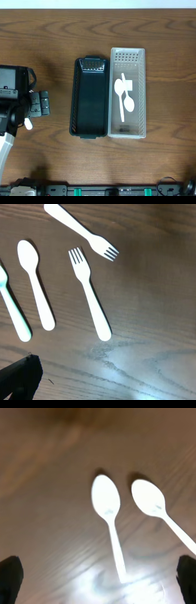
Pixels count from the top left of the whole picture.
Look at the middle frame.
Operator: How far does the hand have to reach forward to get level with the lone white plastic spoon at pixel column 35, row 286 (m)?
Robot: Estimated 0.220 meters.
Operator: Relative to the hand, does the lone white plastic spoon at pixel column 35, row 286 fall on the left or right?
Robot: I'd say left.
